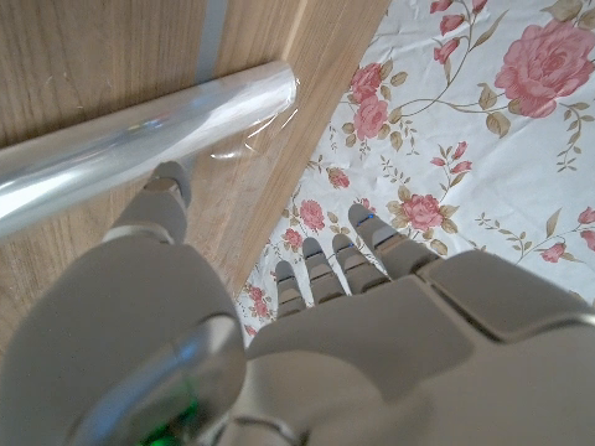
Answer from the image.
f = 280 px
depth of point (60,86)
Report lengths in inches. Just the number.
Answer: 7.0
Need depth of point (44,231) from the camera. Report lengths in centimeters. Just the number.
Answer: 23.1
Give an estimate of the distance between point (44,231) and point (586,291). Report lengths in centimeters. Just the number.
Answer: 59.1
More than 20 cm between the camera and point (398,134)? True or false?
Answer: true
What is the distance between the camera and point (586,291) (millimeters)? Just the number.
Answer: 348
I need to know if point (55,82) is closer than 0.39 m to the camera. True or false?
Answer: true
